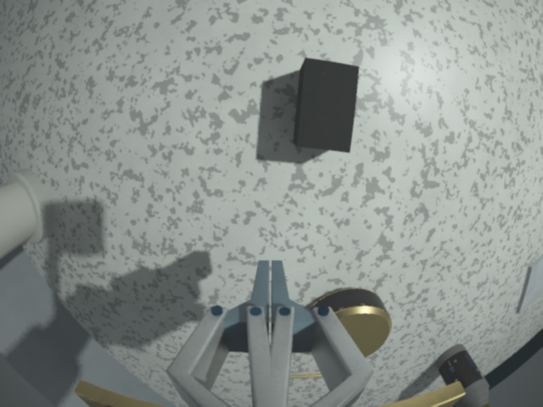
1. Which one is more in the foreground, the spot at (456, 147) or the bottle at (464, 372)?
the spot at (456, 147)
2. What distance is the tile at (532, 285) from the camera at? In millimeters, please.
222 mm
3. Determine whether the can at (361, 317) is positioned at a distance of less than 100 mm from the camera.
no
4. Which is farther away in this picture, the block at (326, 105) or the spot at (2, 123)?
the spot at (2, 123)
